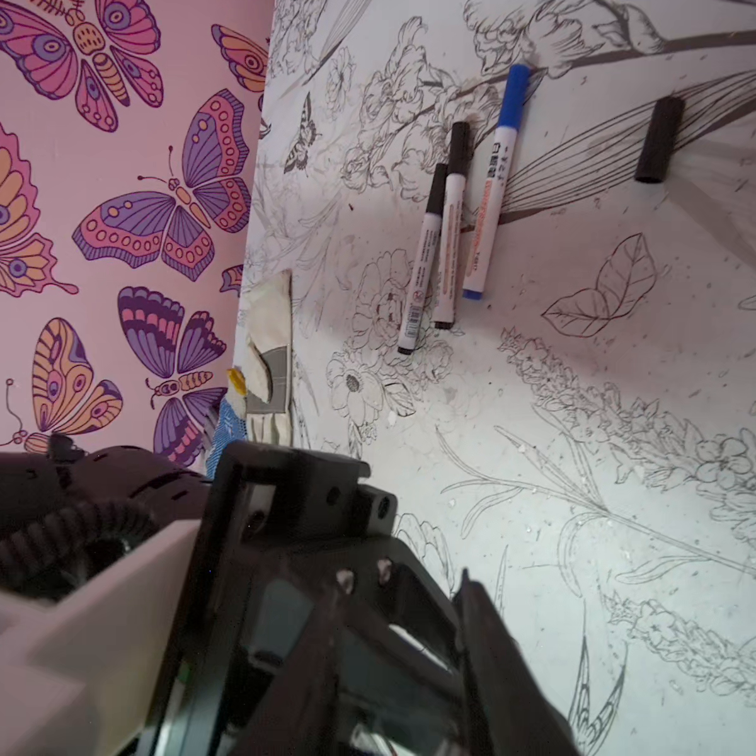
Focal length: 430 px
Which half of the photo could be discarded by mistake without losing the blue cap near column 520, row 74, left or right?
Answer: Left.
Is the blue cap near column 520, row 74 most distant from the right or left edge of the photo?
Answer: Left.
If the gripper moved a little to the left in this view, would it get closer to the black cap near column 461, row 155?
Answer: No.
